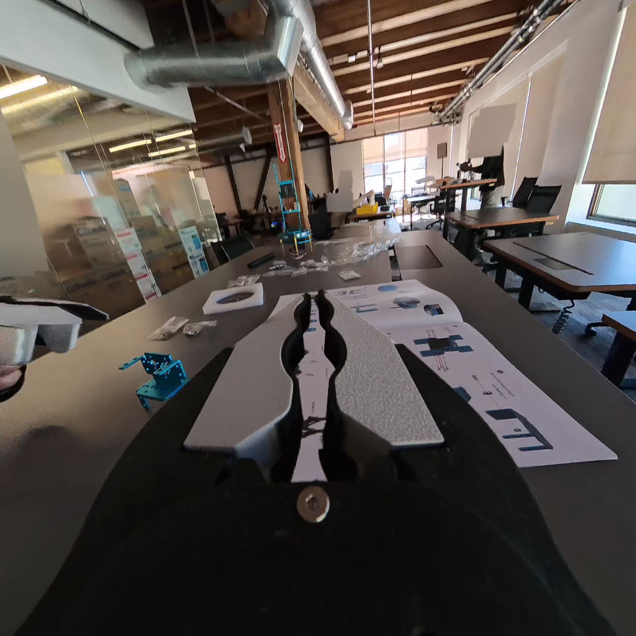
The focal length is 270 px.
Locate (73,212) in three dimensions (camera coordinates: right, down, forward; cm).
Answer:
(-220.8, -94.9, 240.8)

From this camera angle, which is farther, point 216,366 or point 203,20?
point 203,20

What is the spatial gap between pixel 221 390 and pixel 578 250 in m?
2.495

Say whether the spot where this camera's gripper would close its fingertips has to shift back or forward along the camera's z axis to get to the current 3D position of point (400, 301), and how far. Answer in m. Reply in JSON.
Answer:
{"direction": "forward", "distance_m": 0.272}

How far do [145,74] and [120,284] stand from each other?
230.0 cm

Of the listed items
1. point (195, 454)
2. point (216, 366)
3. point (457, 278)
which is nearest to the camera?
point (195, 454)

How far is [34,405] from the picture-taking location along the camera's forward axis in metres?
0.325

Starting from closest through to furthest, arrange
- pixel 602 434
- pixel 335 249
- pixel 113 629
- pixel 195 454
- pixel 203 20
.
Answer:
pixel 113 629, pixel 195 454, pixel 602 434, pixel 335 249, pixel 203 20

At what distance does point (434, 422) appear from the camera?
6.9cm

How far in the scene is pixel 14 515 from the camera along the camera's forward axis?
0.656ft

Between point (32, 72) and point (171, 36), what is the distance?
72.15 inches

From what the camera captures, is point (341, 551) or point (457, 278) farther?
point (457, 278)

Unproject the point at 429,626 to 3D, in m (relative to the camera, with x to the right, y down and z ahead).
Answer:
(0.016, 0.043, 0.037)

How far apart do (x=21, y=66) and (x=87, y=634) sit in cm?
359.4

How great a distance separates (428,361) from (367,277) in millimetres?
348

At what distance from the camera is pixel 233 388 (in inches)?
3.11

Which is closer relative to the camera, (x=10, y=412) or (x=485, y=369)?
(x=485, y=369)

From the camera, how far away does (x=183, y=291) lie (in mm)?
705

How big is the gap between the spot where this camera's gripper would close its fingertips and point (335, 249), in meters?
0.796

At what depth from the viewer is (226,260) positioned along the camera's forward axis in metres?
2.298

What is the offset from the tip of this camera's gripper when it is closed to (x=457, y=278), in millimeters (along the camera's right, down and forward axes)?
(281, -67, 380)

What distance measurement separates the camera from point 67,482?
0.220 m

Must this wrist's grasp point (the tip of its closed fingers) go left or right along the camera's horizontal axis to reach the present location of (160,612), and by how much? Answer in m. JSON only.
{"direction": "left", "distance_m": 0.021}

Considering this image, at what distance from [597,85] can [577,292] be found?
14.333 ft

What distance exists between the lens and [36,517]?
7.72 inches

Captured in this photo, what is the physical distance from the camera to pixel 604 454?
0.184 meters

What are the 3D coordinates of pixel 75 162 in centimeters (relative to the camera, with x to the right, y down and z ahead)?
(-257.4, -165.0, 283.0)
